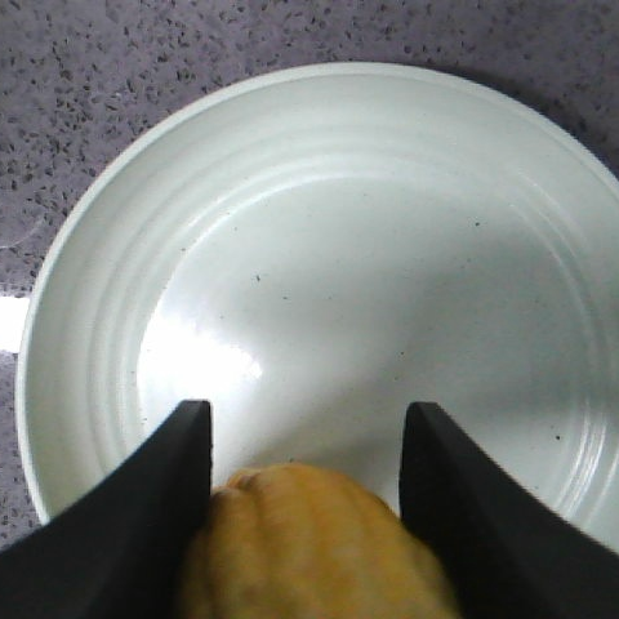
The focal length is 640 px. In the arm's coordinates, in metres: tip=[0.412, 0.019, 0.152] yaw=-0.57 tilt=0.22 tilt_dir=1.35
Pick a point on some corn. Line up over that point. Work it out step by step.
Corn: pixel (295, 542)
Spot straight below the gripper: (310, 449)
Gap right in the picture ≈ 0.000 m
Gap up in the picture ≈ 0.000 m
Picture right, in the arm's axes = (cos(yaw), sin(yaw)) = (cos(-0.57), sin(-0.57)) = (0.842, -0.540)
Picture up, in the arm's axes = (-sin(yaw), cos(yaw)) = (0.540, 0.842)
Move = gap right × picture right + gap up × picture up = 0.000 × (0.842, -0.540) + 0.000 × (0.540, 0.842) = (0.000, 0.000) m
New position = tip + move = (0.412, 0.019) + (0.000, 0.000) = (0.412, 0.019) m
Length of the move = √(0.000² + 0.000²) = 0.000 m
Already lined up (within 0.02 m)? 0.000 < 0.02, so yes
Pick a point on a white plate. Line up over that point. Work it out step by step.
White plate: pixel (330, 245)
Spot straight below the gripper: (310, 449)
Gap right in the picture ≈ 0.000 m
Gap up in the picture ≈ 0.030 m
Picture right, in the arm's axes = (cos(yaw), sin(yaw)) = (cos(-0.57), sin(-0.57)) = (0.842, -0.540)
Picture up, in the arm's axes = (-sin(yaw), cos(yaw)) = (0.540, 0.842)
Move = gap right × picture right + gap up × picture up = 0.000 × (0.842, -0.540) + 0.030 × (0.540, 0.842) = (0.016, 0.025) m
New position = tip + move = (0.412, 0.019) + (0.016, 0.025) = (0.428, 0.044) m
Length of the move = √(0.016² + 0.025²) = 0.030 m
Already lined up (within 0.02 m)? 0.030 ≥ 0.02, so no
